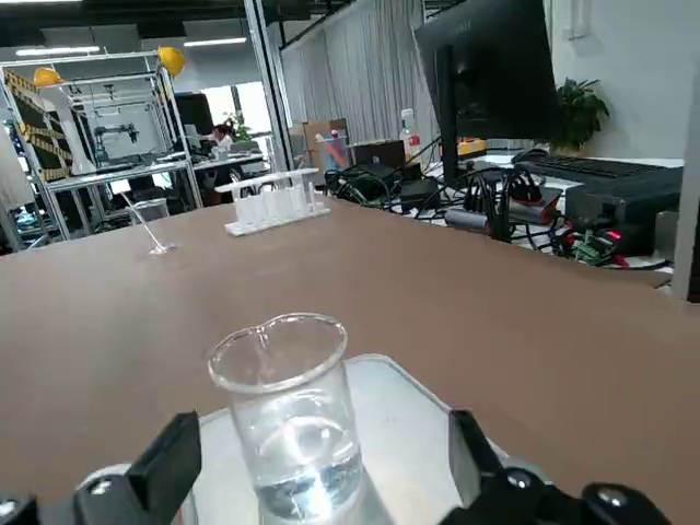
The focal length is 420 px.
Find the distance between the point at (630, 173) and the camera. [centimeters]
About 83.8 cm
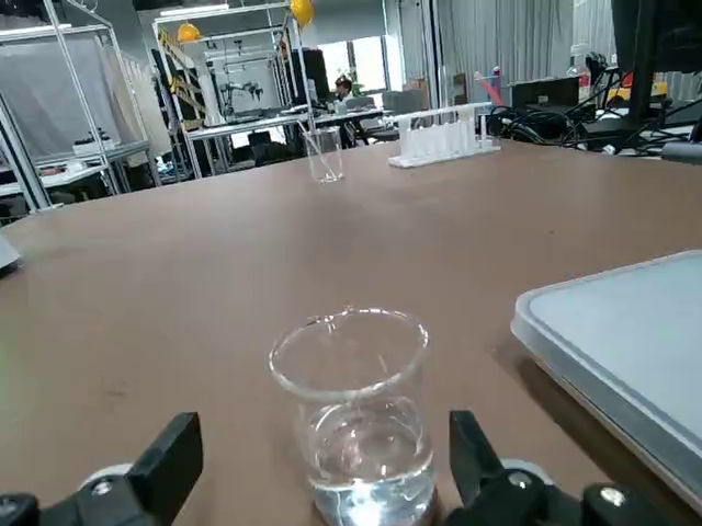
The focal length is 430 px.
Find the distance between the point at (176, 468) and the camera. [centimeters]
About 11.9 cm
